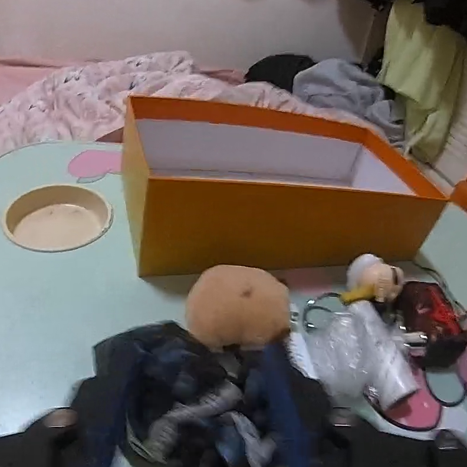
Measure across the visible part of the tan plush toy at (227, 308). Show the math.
True size ≈ 5.0 cm
Opposite edges: (185, 308), (289, 308)
Apparent size = 289 − 185 = 104 px
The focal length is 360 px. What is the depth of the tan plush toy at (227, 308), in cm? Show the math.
Depth = focal length × true size / apparent size = 360 × 5.0 / 104 = 17.3 cm
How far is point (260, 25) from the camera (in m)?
1.191
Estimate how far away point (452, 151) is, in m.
0.854
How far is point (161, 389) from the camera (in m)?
0.114
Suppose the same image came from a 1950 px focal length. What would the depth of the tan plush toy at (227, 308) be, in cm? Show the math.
Depth = focal length × true size / apparent size = 1950 × 5.0 / 104 = 93.8 cm
